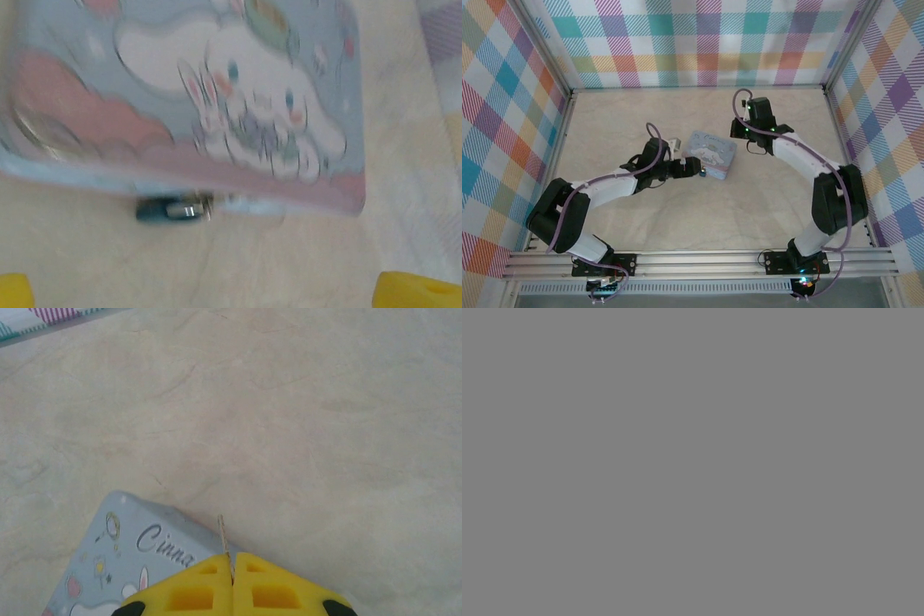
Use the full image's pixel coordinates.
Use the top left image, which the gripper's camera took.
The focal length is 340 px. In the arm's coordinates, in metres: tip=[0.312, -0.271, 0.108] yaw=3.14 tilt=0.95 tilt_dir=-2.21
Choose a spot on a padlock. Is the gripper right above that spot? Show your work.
Padlock: at (174, 208)
Going straight down, the gripper lands at: (82, 275)
Offset right in the picture ≈ 0.029 m
Offset up in the picture ≈ 0.030 m
Picture right, in the arm's axes = (cos(yaw), sin(yaw)) = (cos(3.14), sin(3.14)) = (-1.000, 0.002)
Picture up, in the arm's axes = (-sin(yaw), cos(yaw)) = (-0.002, -1.000)
Move = offset right × picture right + offset up × picture up = 0.029 × (-1.000, 0.002) + 0.030 × (-0.002, -1.000) = (-0.029, -0.030) m
Goal = tip + move = (0.312, -0.271) + (-0.029, -0.030) = (0.283, -0.301) m
Distance to move = √((-0.029)² + (-0.030)²) = 0.042 m
Lined up (within 0.02 m)? 0.042 ≥ 0.02, so no
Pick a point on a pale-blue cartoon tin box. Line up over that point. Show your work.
Pale-blue cartoon tin box: at (187, 67)
Going straight down, the gripper lands at: (82, 275)
Offset right in the picture ≈ 0.000 m
Offset up in the picture ≈ 0.072 m
Picture right, in the arm's axes = (cos(yaw), sin(yaw)) = (cos(3.14), sin(3.14)) = (-1.000, 0.002)
Picture up, in the arm's axes = (-sin(yaw), cos(yaw)) = (-0.002, -1.000)
Move = offset right × picture right + offset up × picture up = 0.000 × (-1.000, 0.002) + 0.072 × (-0.002, -1.000) = (0.000, -0.072) m
Goal = tip + move = (0.312, -0.271) + (0.000, -0.072) = (0.312, -0.343) m
Distance to move = √(0.000² + (-0.072)²) = 0.072 m
Lined up to begin with (within 0.02 m)? 0.072 ≥ 0.02, so no
